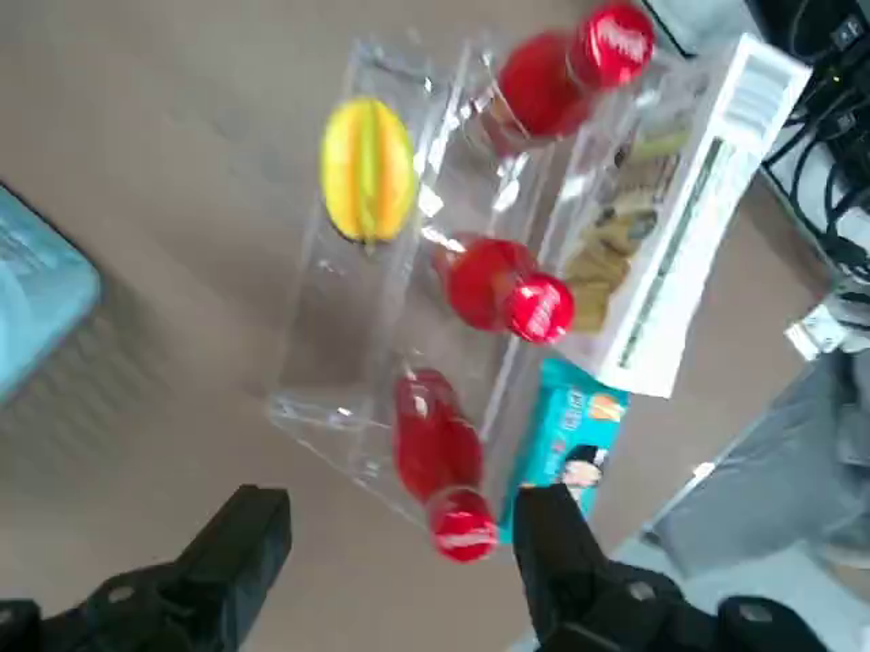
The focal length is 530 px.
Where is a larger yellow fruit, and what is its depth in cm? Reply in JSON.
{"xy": [367, 150], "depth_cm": 37.5}
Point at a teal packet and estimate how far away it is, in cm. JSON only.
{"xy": [578, 413], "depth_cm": 30.2}
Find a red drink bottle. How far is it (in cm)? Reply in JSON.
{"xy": [551, 80], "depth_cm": 23.6}
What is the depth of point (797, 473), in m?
0.929
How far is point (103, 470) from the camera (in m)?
0.456
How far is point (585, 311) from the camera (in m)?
0.260
